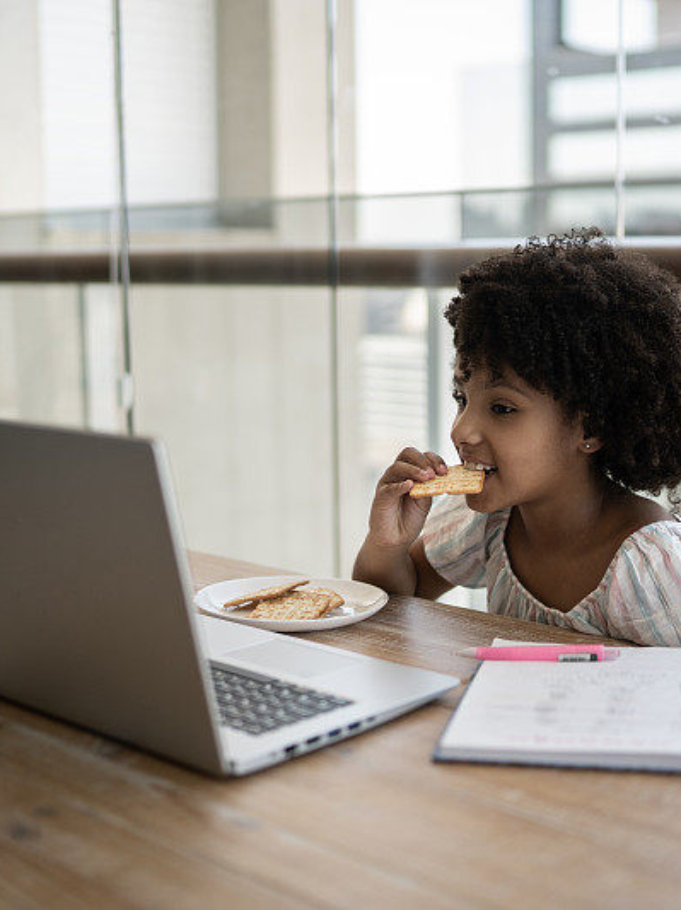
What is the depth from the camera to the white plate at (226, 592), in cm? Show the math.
Opposite edges: (195, 602), (388, 602)
Physical size parallel to the image plane ≈ 22.9 cm
Apparent size = 388 − 195 = 193 px
Focal length ≈ 1220 px
Depth = focal length × physical size / apparent size = 1220 × 22.9 / 193 = 144.8 cm
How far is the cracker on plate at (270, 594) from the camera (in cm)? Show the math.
Opposite edges: (222, 607), (308, 583)
Physical size parallel to the image plane ≈ 10.5 cm
Apparent size = √((308 − 222)² + (607 − 583)²) = 89 px
Depth = focal length × physical size / apparent size = 1220 × 10.5 / 89 = 143.9 cm
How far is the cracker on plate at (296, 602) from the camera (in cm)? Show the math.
Opposite edges: (248, 608), (344, 602)
Physical size parallel to the image plane ≈ 11.0 cm
Apparent size = √((344 − 248)² + (608 − 602)²) = 96 px
Depth = focal length × physical size / apparent size = 1220 × 11.0 / 96 = 139.8 cm
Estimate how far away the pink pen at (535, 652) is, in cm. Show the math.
Opposite edges: (472, 653), (616, 653)
Physical size parallel to the image plane ≈ 13.8 cm
Apparent size = 616 − 472 = 144 px
Depth = focal length × physical size / apparent size = 1220 × 13.8 / 144 = 116.9 cm
